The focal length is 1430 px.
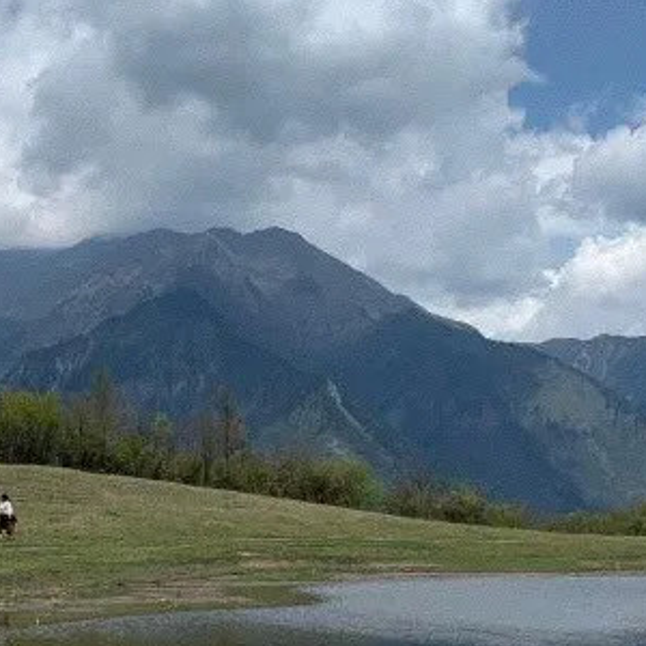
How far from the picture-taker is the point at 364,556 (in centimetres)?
7417

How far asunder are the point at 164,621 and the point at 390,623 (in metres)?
7.12

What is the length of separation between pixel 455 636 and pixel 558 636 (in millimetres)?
3200

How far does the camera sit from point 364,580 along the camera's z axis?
63.4 m

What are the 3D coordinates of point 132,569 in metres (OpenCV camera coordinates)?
(-7.86, 10.07, 59.71)

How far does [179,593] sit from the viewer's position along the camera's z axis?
5300 cm

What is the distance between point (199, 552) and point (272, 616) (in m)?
23.2

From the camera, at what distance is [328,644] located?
39966 millimetres

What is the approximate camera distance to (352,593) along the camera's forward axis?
56.6 m

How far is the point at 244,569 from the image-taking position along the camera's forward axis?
214 ft

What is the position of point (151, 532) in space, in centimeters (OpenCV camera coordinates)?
(-948, 1150, 8000)

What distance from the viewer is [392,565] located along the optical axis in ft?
231

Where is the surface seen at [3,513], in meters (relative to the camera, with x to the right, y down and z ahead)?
(-15.83, 9.38, 71.33)

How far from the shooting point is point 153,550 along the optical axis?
68303mm

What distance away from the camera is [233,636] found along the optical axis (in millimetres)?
41002
